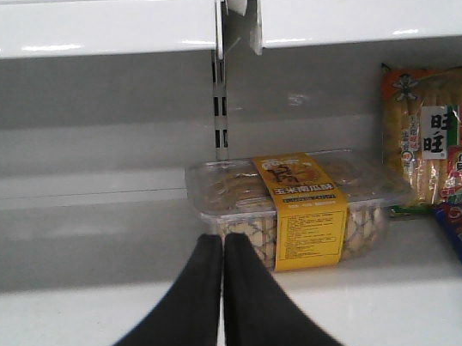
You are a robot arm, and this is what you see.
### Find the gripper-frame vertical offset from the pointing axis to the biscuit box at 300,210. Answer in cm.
Down: 13.5 cm.

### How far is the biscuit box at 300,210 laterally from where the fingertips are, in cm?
Right: 8.1 cm.

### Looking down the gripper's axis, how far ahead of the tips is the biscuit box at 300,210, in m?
About 0.287 m.

